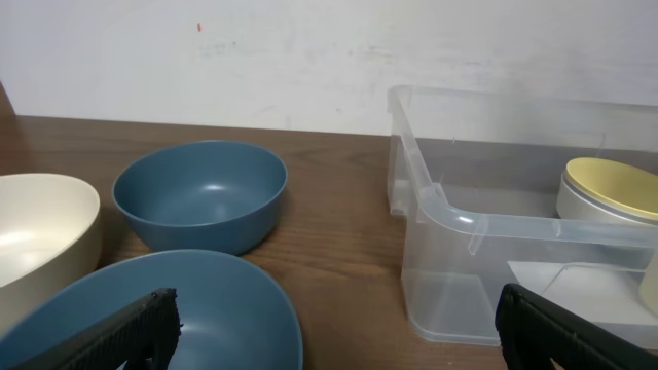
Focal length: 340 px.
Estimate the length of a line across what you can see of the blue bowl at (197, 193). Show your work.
Physical size ~ 15.3 cm
Edges: (113, 191), (279, 200)
Size in the image = sqrt((279 - 113)**2 + (200 - 191)**2) = 166 px
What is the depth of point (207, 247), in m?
0.29
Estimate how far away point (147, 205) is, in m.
0.35
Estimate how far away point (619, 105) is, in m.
0.41
